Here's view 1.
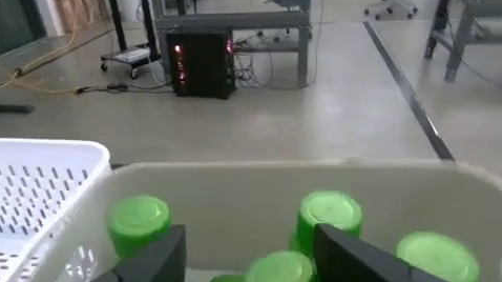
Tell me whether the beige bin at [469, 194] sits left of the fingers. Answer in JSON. {"result": false}
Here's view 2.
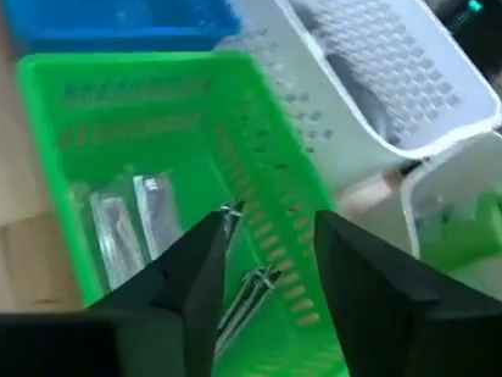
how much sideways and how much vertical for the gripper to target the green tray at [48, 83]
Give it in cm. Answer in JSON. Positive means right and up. {"right_cm": -8.5, "up_cm": 2.8}
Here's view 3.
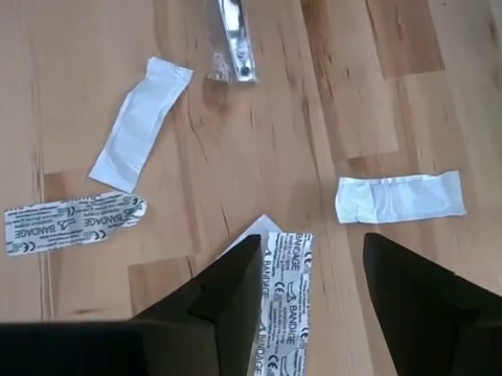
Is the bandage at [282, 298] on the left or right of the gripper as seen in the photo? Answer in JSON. {"result": "left"}
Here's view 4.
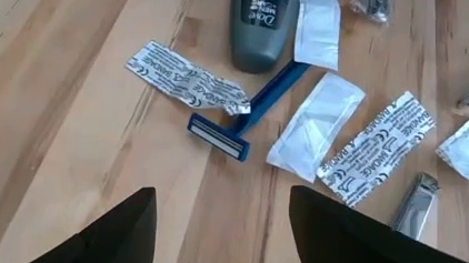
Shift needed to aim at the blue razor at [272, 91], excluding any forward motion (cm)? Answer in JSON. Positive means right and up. {"right_cm": 3.7, "up_cm": 0.5}
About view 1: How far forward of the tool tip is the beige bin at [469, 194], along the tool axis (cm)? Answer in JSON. {"result_cm": 5.1}
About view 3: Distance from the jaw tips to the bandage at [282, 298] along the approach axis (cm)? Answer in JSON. {"result_cm": 6.6}
